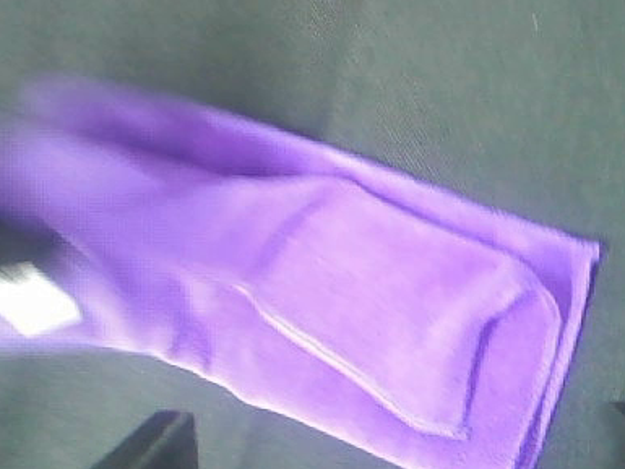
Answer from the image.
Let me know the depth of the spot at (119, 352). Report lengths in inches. 18.1 inches.
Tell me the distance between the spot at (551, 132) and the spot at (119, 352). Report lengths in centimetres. 26.0 centimetres
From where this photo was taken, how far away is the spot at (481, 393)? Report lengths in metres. About 0.370 metres.
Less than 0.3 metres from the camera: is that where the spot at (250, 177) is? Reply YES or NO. NO
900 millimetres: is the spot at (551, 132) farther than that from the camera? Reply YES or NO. NO
